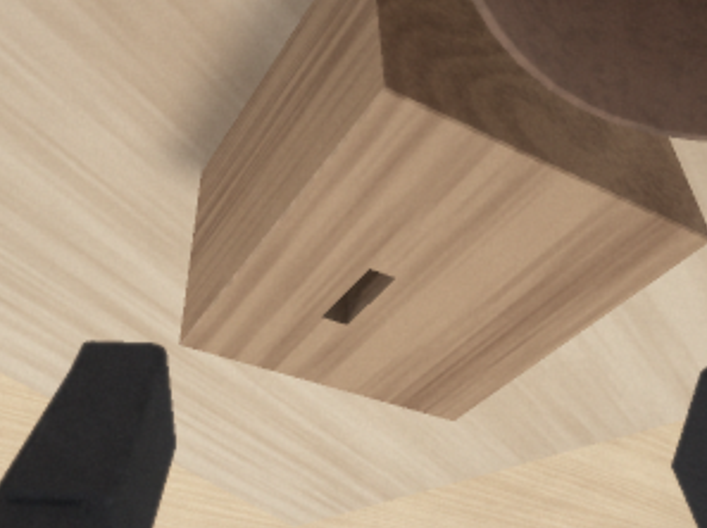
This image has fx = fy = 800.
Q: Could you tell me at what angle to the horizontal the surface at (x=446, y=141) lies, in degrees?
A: 0 degrees.
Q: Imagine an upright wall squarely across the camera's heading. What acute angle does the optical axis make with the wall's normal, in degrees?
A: 38 degrees.
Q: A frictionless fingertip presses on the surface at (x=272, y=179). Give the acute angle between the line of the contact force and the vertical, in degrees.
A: 90 degrees.
